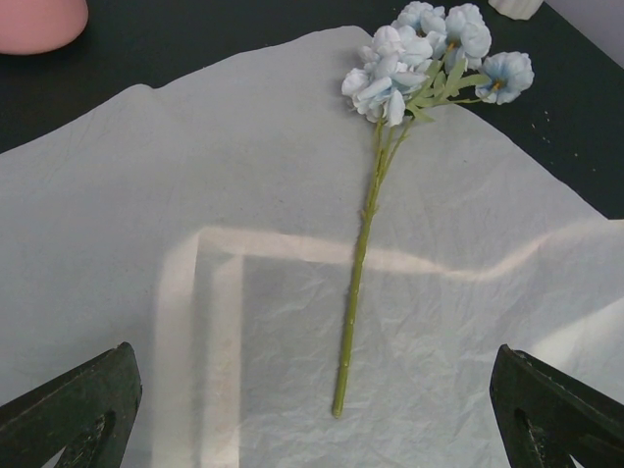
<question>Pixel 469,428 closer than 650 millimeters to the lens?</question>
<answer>yes</answer>
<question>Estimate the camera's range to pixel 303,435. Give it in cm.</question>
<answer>25.2 centimeters</answer>
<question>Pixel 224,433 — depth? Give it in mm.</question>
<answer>244 millimeters</answer>
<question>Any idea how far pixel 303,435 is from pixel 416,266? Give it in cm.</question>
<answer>16.2 centimeters</answer>
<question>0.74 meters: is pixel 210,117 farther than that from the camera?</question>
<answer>no</answer>
